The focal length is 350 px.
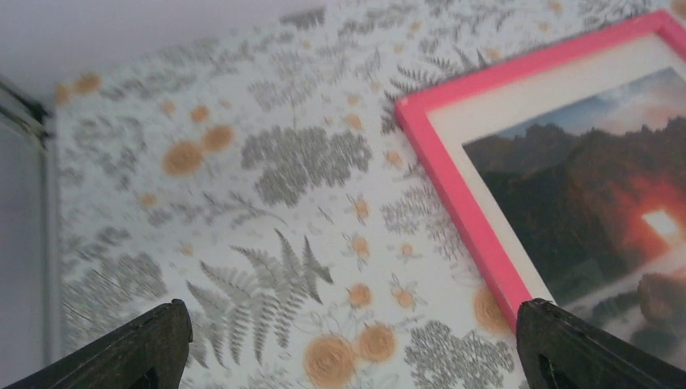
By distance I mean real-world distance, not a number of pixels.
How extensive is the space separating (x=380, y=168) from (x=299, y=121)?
0.10 meters

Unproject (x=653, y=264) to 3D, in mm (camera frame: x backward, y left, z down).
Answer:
(-297, -265, 61)

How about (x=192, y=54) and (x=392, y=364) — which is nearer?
(x=392, y=364)

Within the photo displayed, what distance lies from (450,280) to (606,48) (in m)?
0.33

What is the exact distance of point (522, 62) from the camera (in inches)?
14.93

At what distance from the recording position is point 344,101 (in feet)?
1.23

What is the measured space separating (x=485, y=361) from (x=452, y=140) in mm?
197

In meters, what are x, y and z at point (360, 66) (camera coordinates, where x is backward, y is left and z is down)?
(-0.393, -0.018, -0.143)

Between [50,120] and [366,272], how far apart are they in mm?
385

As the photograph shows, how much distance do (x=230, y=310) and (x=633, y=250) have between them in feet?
1.15

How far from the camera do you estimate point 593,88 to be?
0.37 meters

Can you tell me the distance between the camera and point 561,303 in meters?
0.28

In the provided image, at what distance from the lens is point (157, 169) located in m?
0.35

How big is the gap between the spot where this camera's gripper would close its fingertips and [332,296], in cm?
21.0

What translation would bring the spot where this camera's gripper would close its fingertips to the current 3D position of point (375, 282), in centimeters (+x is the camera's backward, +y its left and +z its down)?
(-20.6, -2.5, 4.2)

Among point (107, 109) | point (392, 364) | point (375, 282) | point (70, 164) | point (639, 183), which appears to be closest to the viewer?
point (392, 364)

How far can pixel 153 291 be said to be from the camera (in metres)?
0.30

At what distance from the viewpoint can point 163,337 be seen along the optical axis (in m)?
0.08

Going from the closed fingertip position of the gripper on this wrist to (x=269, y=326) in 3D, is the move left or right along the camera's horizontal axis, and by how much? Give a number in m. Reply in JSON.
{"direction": "left", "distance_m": 0.064}

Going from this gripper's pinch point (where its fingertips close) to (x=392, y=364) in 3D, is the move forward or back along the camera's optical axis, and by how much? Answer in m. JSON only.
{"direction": "forward", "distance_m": 0.182}

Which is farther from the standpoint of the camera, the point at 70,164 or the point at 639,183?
the point at 70,164

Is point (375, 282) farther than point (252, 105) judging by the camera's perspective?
No

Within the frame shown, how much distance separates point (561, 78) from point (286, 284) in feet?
1.18

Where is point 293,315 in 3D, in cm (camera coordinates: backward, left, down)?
(-29.3, 4.3, 10.2)

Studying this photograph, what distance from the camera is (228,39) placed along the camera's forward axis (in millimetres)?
413

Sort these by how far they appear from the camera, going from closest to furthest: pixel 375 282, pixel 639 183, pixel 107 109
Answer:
pixel 375 282 < pixel 639 183 < pixel 107 109

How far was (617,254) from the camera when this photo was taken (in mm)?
299
